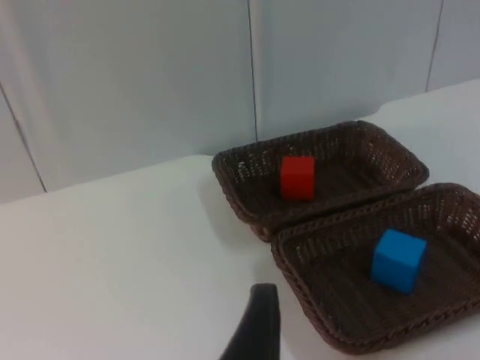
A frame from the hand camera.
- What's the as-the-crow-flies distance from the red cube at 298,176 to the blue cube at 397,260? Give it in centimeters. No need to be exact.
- about 20 cm
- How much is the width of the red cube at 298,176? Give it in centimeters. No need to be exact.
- about 5 cm
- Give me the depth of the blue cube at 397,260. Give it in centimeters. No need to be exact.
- about 54 cm
